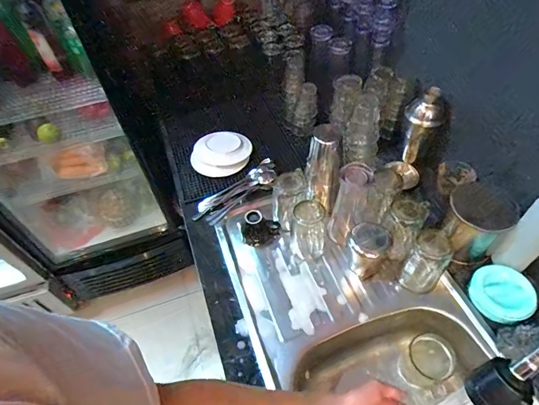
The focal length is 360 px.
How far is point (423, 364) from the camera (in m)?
0.624
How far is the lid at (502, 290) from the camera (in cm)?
65.3
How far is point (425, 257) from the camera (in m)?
0.626
